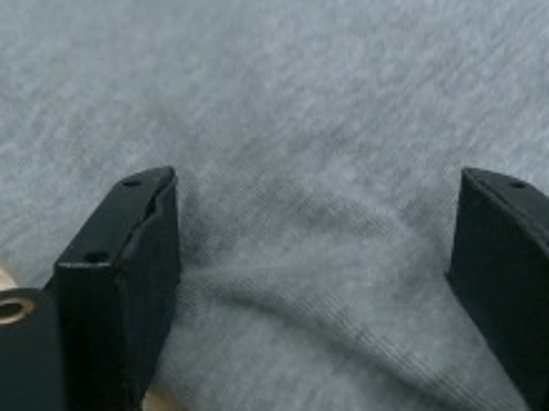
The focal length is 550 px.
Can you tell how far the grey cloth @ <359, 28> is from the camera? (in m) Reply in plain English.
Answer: The distance from the camera to the grey cloth @ <359, 28> comes out to 0.118m.
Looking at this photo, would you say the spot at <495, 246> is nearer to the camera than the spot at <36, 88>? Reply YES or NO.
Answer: YES
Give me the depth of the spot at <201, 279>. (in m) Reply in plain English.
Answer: Measured from the camera, the spot at <201, 279> is 0.093m away.
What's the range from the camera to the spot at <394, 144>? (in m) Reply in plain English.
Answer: Along the camera's viewing axis, the spot at <394, 144> is 0.103m out.
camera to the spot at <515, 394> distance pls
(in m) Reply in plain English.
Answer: Measured from the camera, the spot at <515, 394> is 0.082m away.
